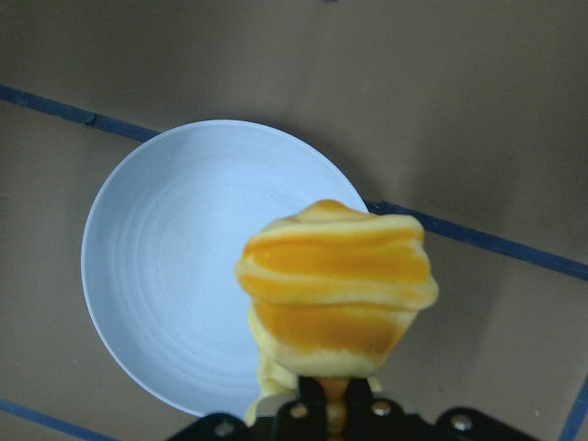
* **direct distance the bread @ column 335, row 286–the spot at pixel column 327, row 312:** 0.3 in
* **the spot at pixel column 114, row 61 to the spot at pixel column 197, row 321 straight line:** 7.5 in
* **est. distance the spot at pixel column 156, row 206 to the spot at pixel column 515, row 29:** 10.2 in
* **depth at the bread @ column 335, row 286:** 4.7 in
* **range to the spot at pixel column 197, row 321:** 12.1 in
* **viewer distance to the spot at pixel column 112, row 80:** 11.4 in
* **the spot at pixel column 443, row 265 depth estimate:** 11.3 in
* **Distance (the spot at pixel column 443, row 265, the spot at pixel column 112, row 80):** 10.1 in
